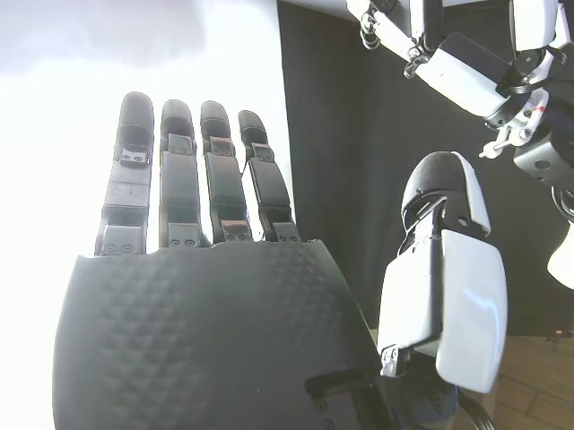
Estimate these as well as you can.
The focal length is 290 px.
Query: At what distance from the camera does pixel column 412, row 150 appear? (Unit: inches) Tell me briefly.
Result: It's about 30.9 in away.
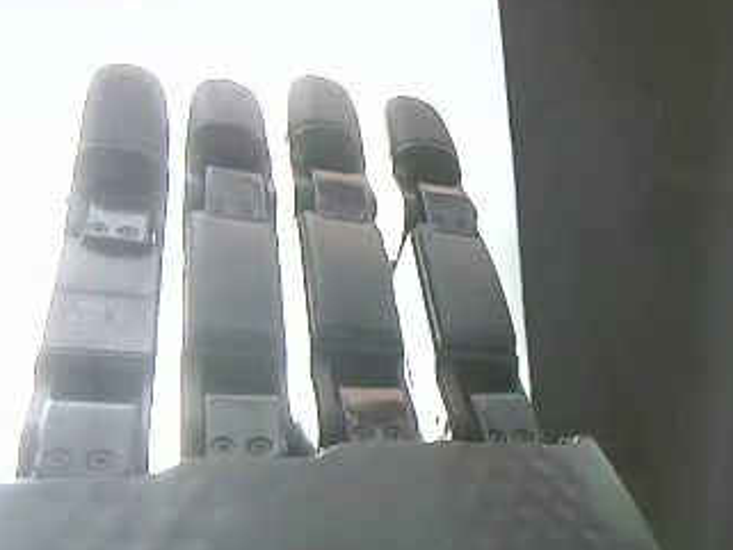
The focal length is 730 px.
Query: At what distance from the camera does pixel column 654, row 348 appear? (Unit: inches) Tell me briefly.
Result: It's about 32.4 in away.
